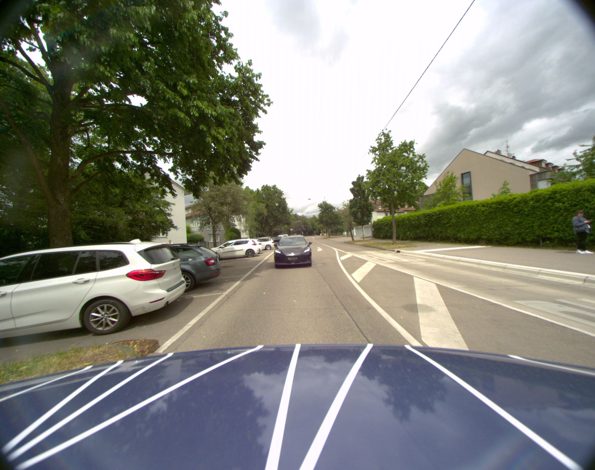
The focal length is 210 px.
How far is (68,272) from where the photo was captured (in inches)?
145

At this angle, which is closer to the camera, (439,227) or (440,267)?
(440,267)

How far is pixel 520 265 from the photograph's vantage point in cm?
768

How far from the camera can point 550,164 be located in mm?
31506

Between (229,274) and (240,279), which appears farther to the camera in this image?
(229,274)

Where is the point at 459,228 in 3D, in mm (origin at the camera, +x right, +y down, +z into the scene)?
(12059, -454, 15732)

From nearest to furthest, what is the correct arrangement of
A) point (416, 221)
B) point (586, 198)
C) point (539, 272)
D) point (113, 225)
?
point (539, 272) → point (586, 198) → point (113, 225) → point (416, 221)

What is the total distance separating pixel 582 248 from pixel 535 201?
3.27m

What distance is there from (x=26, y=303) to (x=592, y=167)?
1120 inches

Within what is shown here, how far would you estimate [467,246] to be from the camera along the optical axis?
1450cm

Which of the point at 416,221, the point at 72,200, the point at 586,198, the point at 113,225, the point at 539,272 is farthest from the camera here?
the point at 416,221

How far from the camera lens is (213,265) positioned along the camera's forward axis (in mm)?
6818

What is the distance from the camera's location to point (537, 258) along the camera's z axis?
337 inches

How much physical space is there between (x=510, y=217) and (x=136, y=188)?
20.7 meters

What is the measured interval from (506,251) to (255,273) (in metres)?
12.7

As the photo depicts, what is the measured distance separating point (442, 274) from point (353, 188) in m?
19.7

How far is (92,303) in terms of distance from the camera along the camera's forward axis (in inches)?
141

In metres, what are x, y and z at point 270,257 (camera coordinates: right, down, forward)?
(-1.98, 1.70, 16.00)

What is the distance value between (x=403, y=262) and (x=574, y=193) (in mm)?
7493

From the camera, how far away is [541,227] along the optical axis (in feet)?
33.9

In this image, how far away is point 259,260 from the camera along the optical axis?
48.6 feet

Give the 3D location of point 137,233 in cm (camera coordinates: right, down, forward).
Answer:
(-1252, -15, 1683)

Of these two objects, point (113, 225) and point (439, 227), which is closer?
point (113, 225)
